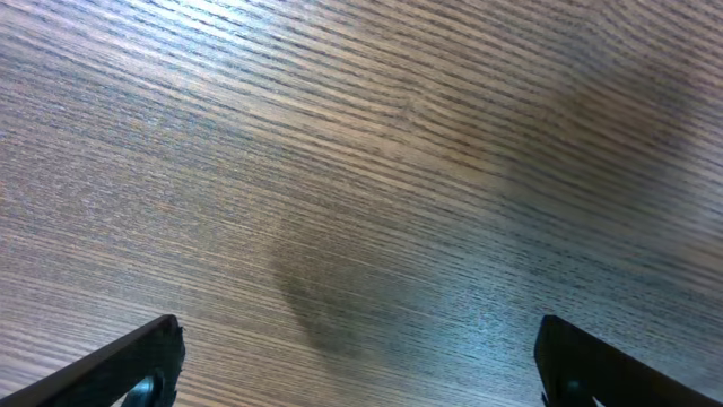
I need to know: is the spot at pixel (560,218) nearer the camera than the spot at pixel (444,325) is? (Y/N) Y
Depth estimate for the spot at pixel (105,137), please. 0.117 m
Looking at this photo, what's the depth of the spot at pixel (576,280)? 0.134 m
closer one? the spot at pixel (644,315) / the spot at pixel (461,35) The spot at pixel (461,35)
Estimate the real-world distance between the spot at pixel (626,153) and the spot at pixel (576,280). 0.049 m
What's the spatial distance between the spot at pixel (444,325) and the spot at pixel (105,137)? 0.138 m
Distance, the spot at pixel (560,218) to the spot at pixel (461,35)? 0.069 m
